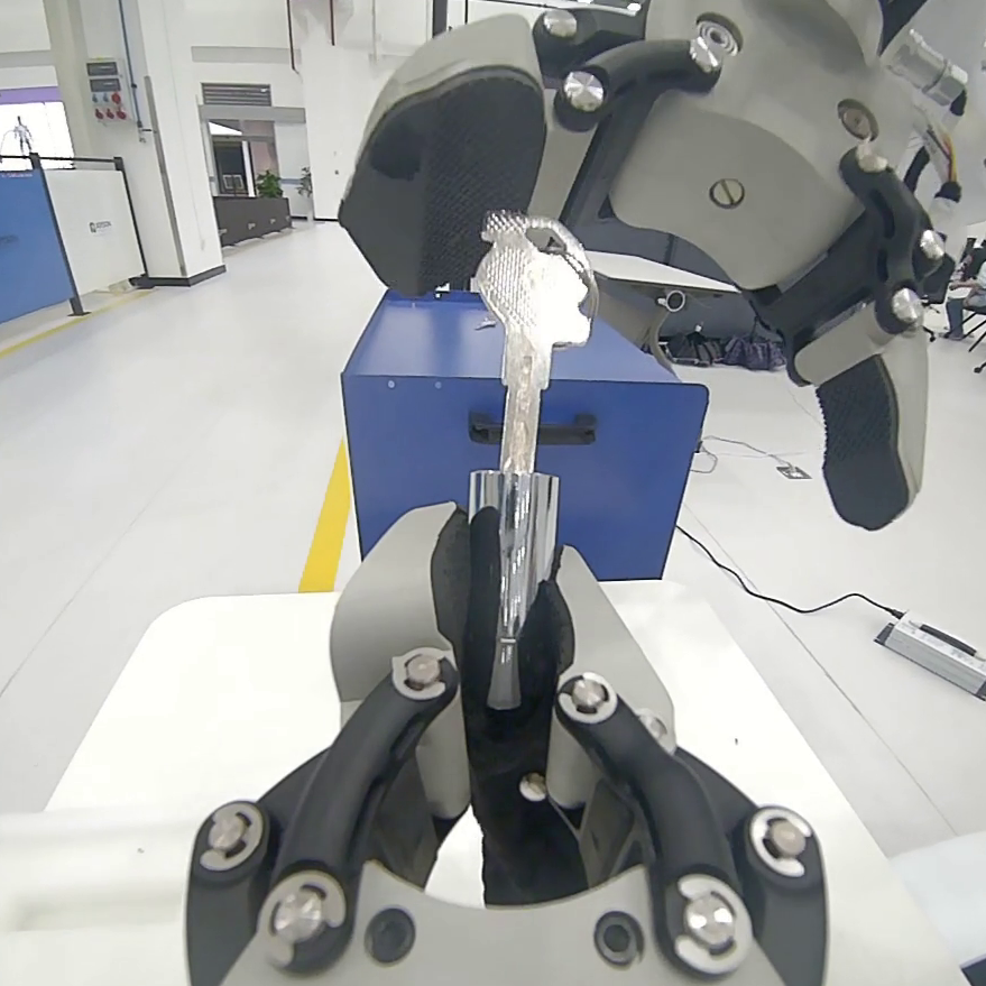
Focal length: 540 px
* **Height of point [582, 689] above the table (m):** 0.306
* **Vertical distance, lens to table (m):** 0.370
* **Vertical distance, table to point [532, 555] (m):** 0.310
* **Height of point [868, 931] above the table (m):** 0.000
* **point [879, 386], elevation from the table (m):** 0.341
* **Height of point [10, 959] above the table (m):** 0.035
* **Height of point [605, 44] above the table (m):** 0.401
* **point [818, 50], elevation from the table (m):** 0.406
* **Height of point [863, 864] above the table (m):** 0.000
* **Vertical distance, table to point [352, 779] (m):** 0.305
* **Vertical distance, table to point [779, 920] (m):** 0.303
